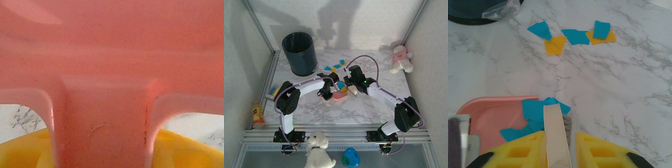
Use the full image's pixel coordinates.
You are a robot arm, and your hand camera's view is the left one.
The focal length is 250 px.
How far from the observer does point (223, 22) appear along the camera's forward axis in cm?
8.3

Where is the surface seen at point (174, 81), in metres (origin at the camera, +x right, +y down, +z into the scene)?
(0.016, -0.001, 0.065)

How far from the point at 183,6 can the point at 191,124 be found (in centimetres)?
6.7

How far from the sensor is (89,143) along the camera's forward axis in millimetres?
64

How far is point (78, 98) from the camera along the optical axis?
63 millimetres

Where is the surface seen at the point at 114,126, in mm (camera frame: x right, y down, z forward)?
(1, 11, 63)

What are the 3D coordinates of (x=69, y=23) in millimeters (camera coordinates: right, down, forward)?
(-16, -22, 88)

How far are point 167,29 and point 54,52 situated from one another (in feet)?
0.135

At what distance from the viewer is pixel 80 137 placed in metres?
0.064

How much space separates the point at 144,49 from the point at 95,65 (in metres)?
0.021

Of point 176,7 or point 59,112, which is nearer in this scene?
point 59,112

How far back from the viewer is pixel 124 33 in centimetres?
8.7

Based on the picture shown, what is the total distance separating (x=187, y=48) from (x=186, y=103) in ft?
0.106

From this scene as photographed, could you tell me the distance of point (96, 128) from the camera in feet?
0.207

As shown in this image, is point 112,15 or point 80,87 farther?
point 112,15

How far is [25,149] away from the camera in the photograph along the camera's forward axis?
0.071 meters

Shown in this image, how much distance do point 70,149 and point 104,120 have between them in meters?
0.012

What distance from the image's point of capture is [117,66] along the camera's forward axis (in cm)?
7.6

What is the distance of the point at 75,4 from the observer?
0.086 m

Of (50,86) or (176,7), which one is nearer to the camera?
(50,86)
